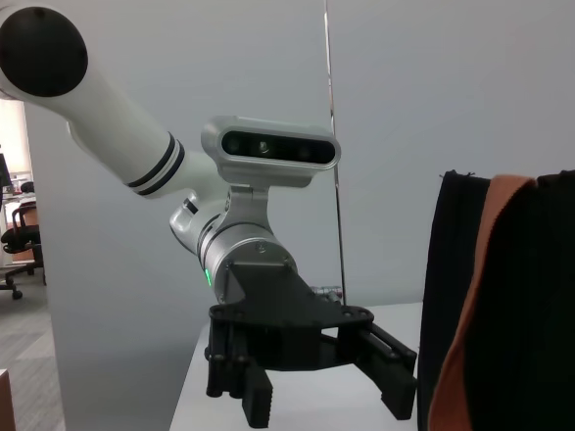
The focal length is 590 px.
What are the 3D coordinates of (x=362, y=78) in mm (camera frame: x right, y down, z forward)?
(96, -174, 756)

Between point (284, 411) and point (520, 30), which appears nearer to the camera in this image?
point (284, 411)

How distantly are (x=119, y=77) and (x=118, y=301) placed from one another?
0.289m

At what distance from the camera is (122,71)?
74.4 cm

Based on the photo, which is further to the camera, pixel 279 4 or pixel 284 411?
pixel 279 4

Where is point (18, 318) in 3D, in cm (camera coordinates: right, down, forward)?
(-124.8, 47.9, 279.0)

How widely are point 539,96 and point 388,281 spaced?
1.017 feet

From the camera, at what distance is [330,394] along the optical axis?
0.549 metres

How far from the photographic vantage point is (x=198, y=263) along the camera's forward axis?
30.99 inches

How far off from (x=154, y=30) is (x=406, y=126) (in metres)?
0.340

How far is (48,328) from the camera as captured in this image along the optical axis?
2617 mm

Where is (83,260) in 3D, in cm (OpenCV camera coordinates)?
(-26.5, 5.8, 77.9)

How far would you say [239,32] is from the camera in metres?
0.743

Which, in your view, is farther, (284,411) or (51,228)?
(51,228)

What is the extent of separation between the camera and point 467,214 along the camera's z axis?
32.3cm

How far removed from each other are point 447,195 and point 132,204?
0.528 meters

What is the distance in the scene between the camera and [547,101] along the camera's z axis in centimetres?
77.3

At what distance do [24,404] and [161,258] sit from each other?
135.9 cm

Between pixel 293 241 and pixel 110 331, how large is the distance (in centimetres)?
27.1

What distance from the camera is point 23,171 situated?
160.33 inches

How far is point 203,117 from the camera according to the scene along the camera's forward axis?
2.481 feet
